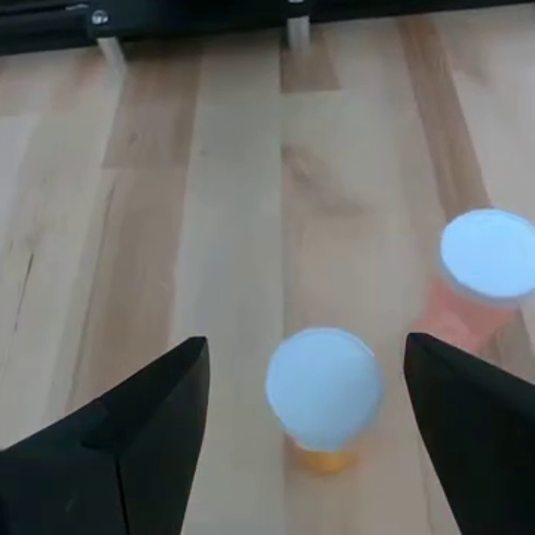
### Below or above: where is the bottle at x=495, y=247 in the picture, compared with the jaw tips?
above

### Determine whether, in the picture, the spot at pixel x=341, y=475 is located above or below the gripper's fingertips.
below

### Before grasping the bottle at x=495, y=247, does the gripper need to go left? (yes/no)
no

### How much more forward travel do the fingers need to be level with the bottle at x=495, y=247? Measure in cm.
1.8cm

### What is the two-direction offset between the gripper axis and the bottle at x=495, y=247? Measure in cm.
right by 4.8cm / up by 2.0cm

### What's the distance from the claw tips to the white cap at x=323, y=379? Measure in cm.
0.7cm

